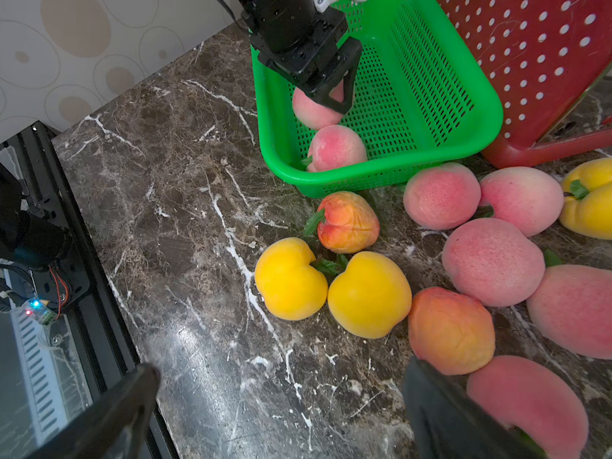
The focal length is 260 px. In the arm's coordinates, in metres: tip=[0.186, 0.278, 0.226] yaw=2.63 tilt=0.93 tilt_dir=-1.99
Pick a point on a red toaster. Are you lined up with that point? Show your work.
Red toaster: at (553, 78)
Where the gripper would land if lowered straight down: (307, 368)
Offset right in the image ≈ 0.251 m
Offset up in the image ≈ 0.236 m
Image right, in the arm's axes = (cos(yaw), sin(yaw)) = (cos(2.63), sin(2.63)) = (-0.872, 0.490)
Image up, in the arm's axes = (-sin(yaw), cos(yaw)) = (-0.490, -0.872)
Move = offset right * image right + offset up * image up = 0.251 * (-0.872, 0.490) + 0.236 * (-0.490, -0.872) = (-0.335, -0.083) m
Goal = tip + move = (0.186, 0.278) + (-0.335, -0.083) = (-0.149, 0.195) m
Distance to move = sqrt((-0.335)^2 + (-0.083)^2) = 0.345 m
Lined up (within 0.02 m)? 0.345 >= 0.02, so no
